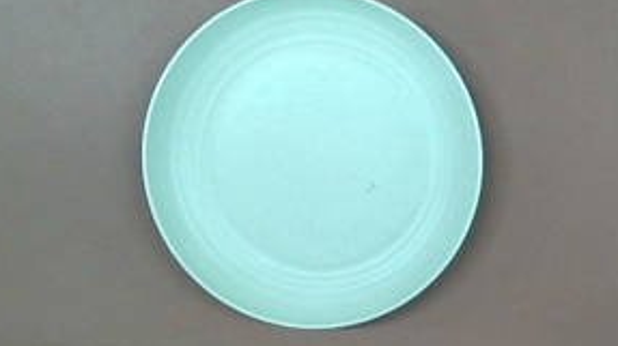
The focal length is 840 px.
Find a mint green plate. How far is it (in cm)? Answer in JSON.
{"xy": [313, 145], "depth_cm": 57.4}
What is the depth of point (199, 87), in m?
0.565
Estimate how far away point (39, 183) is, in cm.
58.7
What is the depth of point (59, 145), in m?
0.583
